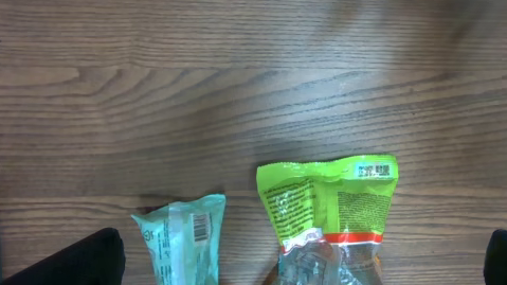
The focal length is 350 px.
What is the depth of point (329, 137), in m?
0.349
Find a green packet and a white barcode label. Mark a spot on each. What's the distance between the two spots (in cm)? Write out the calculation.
Green packet: pixel (179, 227), depth ≈ 30.9 cm
White barcode label: pixel (200, 219), depth ≈ 31.7 cm
Offset in the image plane ≈ 1.8 cm
Depth offset = 31.7 − 30.9 = 0.8 cm
Straight-line distance = √(offset in the image plane² + depth offset²) = √(1.8² + 0.8²) = 2.0 cm
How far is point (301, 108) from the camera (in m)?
0.345
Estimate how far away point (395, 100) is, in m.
0.353
